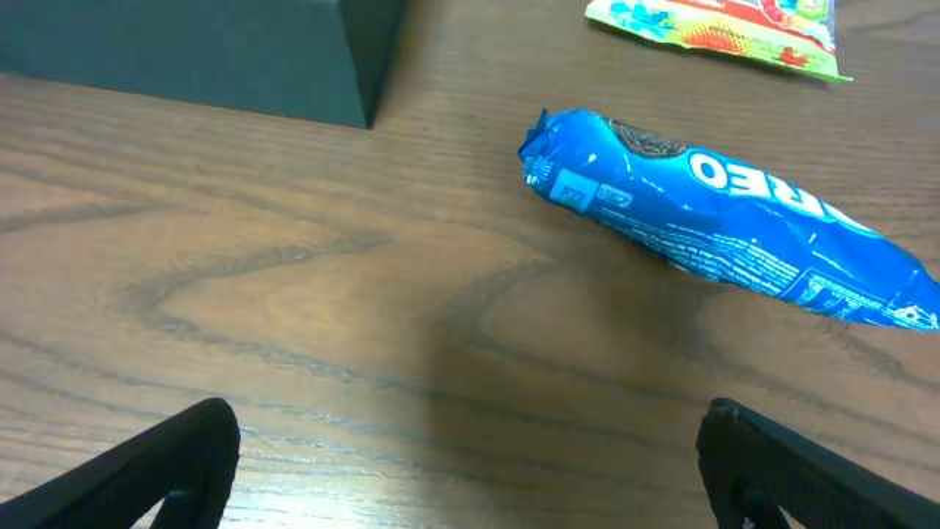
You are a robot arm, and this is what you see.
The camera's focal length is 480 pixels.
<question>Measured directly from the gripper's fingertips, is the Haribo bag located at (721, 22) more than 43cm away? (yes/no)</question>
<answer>no</answer>
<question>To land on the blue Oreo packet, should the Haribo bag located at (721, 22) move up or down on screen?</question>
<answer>down</answer>
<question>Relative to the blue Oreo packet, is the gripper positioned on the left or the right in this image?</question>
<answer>left</answer>
